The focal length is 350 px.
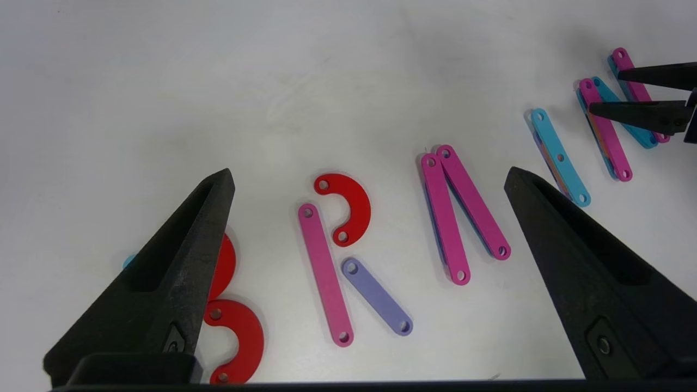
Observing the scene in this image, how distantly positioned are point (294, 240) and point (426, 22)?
278 mm

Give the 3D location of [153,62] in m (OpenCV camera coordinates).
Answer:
(-0.171, -0.117, 0.313)

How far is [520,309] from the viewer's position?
1.159ft

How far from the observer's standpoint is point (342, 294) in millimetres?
315

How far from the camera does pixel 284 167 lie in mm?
323

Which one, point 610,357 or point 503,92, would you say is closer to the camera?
point 610,357

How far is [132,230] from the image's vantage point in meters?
0.28

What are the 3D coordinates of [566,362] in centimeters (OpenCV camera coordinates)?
(22.6, 17.2, 35.5)

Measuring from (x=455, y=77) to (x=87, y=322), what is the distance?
1.277 ft

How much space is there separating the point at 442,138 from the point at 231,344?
27.8 centimetres

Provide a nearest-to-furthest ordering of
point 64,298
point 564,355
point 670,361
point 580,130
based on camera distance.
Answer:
point 670,361 < point 64,298 < point 564,355 < point 580,130

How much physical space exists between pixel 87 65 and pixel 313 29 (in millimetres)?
205

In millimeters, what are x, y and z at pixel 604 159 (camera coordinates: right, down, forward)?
(306, -39, 410)

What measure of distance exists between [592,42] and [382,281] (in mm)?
406

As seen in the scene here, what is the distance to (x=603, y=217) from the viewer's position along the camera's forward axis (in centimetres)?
39.7

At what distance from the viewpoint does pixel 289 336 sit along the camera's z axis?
0.30m

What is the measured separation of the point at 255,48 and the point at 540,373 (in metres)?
0.43

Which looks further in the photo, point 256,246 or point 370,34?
point 370,34

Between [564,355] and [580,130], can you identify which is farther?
[580,130]

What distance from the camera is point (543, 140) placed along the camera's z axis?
1.261 ft

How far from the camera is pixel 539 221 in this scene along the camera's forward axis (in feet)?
0.34

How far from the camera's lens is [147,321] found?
69 millimetres

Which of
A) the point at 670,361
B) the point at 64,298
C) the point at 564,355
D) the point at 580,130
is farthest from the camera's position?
the point at 580,130
